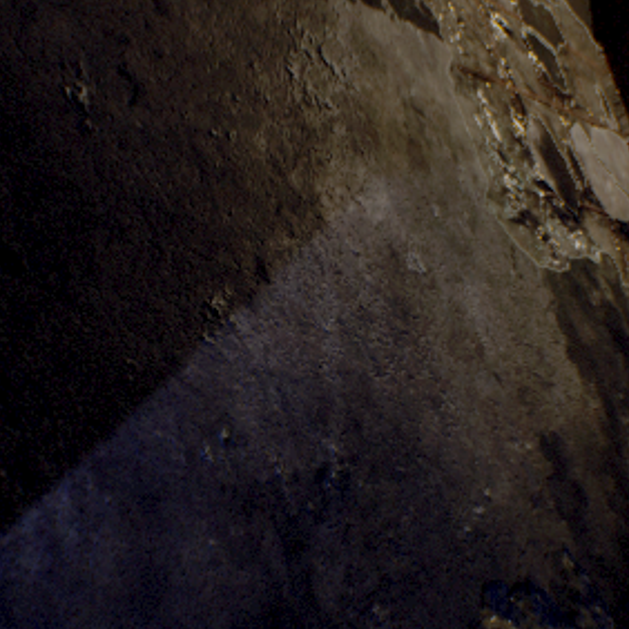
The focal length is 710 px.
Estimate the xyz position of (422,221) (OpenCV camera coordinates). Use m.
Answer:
(0.21, -0.18, 1.39)

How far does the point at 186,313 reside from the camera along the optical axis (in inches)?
41.0

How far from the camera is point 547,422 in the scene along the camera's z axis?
4.81ft

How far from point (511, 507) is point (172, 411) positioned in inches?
24.8

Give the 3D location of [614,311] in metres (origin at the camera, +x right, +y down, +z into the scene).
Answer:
(0.88, -0.01, 2.07)

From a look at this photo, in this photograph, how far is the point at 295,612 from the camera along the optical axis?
0.97 m

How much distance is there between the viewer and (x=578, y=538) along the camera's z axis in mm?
1375

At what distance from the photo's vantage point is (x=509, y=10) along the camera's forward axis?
7.76 feet

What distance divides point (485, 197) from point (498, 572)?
869 mm

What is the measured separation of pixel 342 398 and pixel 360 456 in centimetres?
9

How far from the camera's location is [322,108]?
129 cm

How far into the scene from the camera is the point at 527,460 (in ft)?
4.40

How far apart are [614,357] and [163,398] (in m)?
1.38

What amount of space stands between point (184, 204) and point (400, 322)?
1.35ft

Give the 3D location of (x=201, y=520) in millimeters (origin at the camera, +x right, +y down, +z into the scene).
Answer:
(-149, 278, 953)

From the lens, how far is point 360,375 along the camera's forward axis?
45.2 inches

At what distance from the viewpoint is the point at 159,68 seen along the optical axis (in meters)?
1.15

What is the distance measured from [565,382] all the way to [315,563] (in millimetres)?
852
